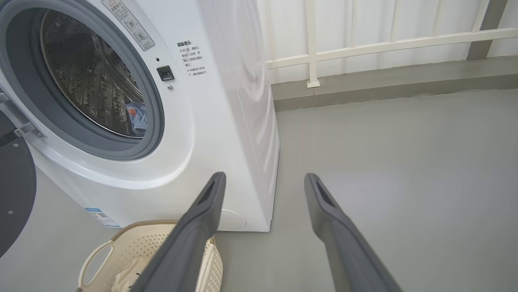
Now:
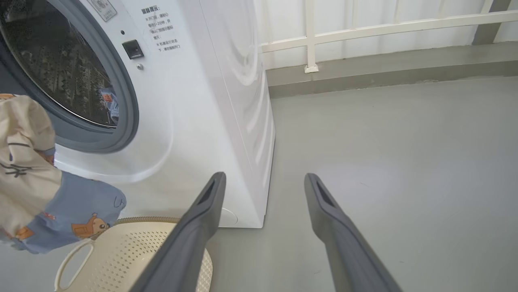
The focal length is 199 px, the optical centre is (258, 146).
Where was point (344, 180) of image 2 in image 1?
[346, 188]
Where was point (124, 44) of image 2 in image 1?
[158, 69]
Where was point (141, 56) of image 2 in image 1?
[172, 78]
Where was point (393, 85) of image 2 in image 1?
[392, 99]
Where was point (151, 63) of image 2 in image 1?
[181, 84]
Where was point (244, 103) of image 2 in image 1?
[254, 117]
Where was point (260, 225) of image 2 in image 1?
[267, 229]
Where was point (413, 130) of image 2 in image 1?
[411, 141]
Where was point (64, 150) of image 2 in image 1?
[90, 158]
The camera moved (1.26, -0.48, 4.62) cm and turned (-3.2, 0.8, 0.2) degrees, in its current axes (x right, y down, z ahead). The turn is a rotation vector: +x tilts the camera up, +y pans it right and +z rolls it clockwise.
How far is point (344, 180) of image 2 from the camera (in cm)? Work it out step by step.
In image 1: (346, 188)
Lens distortion: small
Corrected for the turn = (346, 188) rotated by (3.2, -0.8, -0.2) degrees = (342, 176)
Parallax in y = 176 − 180 = -4 px, too small to triangulate
Depth by eye ≈ 56.8 cm
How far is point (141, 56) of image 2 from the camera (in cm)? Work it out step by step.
In image 1: (172, 78)
Lens distortion: small
Corrected for the turn = (172, 78) rotated by (3.2, -0.8, -0.2) degrees = (167, 65)
Parallax in x = 167 − 141 = 26 px
Pixels from centre = 167 − 258 = -91 px
Depth = (focal length × move right − pixels from centre × move ahead) ÷ parallax = (199 × 1.26 − (-91) × 4.62) ÷ 26 = (250.74 − (-420.42)) ÷ 26 = 671.16 ÷ 26 = 25.8 cm
